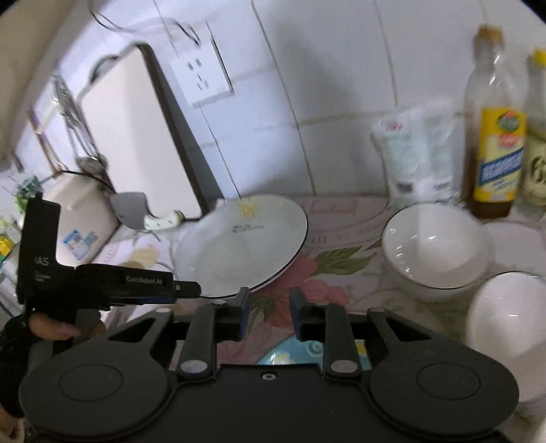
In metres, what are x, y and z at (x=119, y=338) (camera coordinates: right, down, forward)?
(-0.048, 0.033, 0.068)

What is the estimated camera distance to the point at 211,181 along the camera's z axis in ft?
1.623

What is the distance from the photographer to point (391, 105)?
283 millimetres

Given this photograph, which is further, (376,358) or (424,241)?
(424,241)

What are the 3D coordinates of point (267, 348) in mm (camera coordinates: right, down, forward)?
(-1, 119, 255)

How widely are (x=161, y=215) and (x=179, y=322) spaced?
49.7cm

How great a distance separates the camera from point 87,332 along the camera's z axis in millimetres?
160

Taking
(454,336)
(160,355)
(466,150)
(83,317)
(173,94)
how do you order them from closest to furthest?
(160,355)
(83,317)
(454,336)
(466,150)
(173,94)

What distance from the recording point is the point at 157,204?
516 millimetres

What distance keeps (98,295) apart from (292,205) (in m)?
0.283

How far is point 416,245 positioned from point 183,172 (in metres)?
0.389

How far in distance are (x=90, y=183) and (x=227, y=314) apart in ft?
2.032

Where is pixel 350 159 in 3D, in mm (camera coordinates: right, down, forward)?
(126, -120, 367)

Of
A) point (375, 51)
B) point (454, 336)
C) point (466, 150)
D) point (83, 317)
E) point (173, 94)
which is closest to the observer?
point (83, 317)

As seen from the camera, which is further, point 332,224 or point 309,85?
point 332,224

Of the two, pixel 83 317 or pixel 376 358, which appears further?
pixel 83 317

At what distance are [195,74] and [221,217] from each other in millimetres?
245

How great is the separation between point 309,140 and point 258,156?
0.315 ft

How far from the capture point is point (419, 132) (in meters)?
0.268

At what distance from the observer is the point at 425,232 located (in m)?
0.249

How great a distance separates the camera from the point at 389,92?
27.2 centimetres

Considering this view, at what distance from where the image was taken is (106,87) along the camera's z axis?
37.2cm

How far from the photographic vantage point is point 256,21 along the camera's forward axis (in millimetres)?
254
